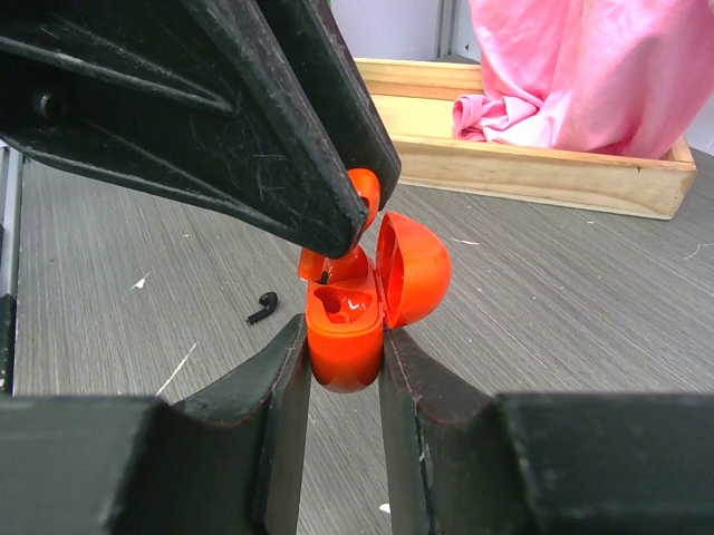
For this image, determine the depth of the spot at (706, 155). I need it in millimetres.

486

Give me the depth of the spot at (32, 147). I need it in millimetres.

92

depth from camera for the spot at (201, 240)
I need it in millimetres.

422

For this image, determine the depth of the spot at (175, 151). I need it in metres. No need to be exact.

0.10

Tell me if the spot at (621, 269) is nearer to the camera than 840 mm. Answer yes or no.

yes

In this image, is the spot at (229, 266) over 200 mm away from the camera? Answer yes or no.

yes

